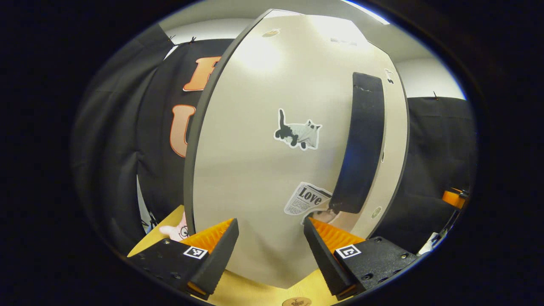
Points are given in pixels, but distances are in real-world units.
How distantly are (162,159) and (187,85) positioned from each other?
49.8 centimetres

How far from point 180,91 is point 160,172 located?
1.769ft

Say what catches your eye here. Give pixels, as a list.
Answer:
- handle (359, 145)

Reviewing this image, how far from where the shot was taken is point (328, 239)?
89mm

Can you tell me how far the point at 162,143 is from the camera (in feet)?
1.872

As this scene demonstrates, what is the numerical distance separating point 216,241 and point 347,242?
11.1 cm

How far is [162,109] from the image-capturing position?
21.56 inches

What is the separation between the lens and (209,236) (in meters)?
0.092

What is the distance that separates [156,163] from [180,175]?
179mm

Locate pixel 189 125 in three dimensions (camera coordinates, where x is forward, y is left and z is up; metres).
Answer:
(0.594, 0.423, 0.172)

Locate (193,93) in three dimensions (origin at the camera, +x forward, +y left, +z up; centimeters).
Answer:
(58.4, 42.9, 38.2)

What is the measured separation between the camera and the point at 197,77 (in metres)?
0.576

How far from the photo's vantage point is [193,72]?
56.3 cm

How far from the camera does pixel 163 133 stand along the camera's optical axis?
22.35 inches

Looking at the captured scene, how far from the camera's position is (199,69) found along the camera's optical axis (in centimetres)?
56.7
